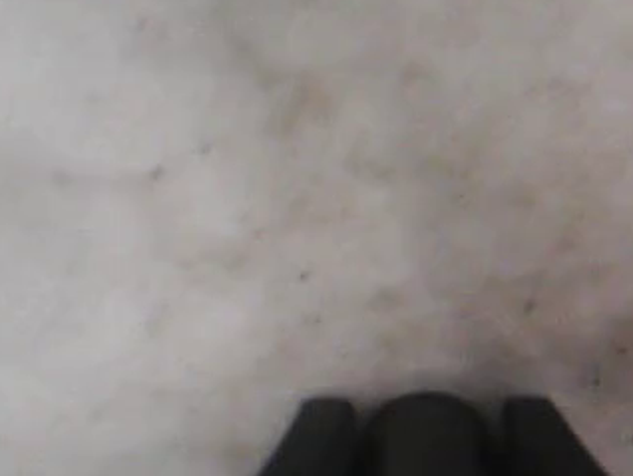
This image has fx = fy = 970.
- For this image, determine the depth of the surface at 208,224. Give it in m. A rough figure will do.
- 0.11 m
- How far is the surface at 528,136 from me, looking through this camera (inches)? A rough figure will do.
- 4 in
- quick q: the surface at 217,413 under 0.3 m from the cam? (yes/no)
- Yes
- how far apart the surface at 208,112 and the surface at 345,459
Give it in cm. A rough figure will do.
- 4 cm
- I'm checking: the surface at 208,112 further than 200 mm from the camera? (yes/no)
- No
